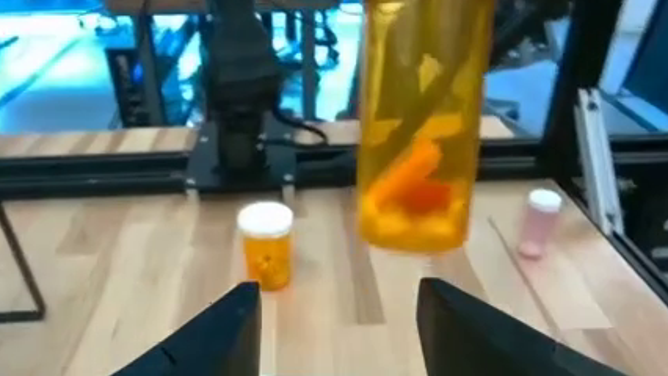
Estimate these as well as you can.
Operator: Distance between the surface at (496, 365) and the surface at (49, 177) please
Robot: about 0.614 meters
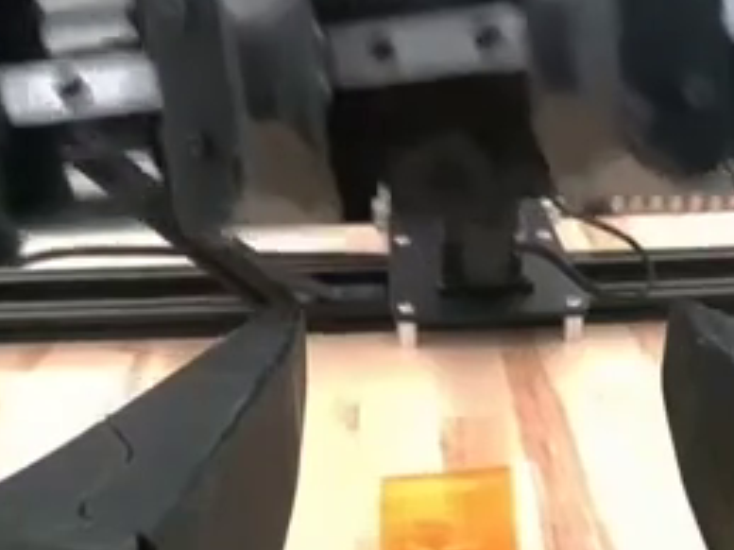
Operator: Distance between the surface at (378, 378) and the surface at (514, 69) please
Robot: about 0.412 meters
